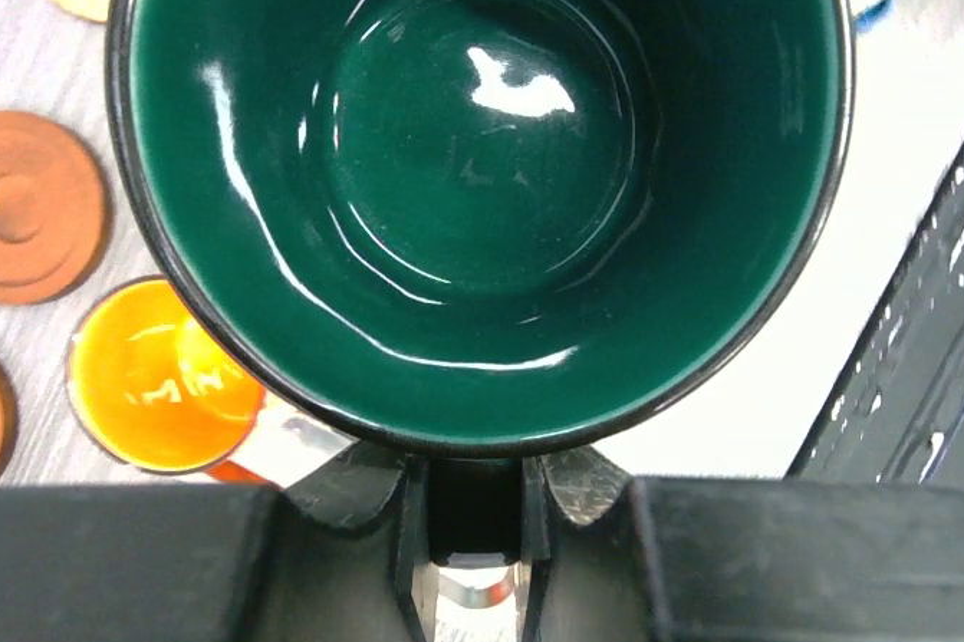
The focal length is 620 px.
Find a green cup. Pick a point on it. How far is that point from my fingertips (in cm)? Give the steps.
Where the fingertips would meet: at (474, 386), depth: about 14.9 cm
Green cup: at (483, 164), depth: about 13.7 cm
Ahead = object depth - fingertip depth = 13.7 - 14.9 = -1.2 cm
Right of the fingertips: about 0.2 cm
Down from the fingertips: about -5.0 cm
Total distance = sqrt(ahead^2 + right^2 + down^2) = sqrt((-1.2)^2 + 0.2^2 + (-5.0)^2) = 5.1 cm
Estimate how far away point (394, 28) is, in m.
0.133
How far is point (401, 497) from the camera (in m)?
0.075
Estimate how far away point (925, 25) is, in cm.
32.7
